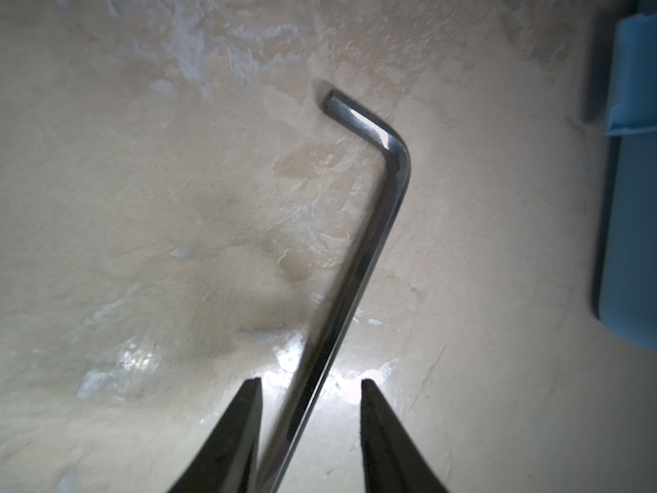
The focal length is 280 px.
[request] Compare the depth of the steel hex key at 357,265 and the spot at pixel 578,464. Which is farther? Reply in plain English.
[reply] It would be the spot at pixel 578,464.
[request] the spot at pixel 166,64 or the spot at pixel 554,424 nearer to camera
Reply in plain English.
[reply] The spot at pixel 166,64 is closest.
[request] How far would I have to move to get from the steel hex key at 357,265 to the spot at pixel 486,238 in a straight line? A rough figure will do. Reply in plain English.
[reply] Close to 3 inches.
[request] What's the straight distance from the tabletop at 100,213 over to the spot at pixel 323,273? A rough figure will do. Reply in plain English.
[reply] I get 3 inches.
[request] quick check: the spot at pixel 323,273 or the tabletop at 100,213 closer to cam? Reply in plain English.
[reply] The tabletop at 100,213 is in front.
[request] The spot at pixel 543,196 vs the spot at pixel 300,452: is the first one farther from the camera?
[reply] Yep
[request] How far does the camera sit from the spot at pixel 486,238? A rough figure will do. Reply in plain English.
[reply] Approximately 6 inches.
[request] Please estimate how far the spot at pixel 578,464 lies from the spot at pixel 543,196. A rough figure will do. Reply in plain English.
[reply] I get 6 inches.
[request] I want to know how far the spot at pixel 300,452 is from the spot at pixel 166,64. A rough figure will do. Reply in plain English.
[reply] Around 6 inches, point to point.
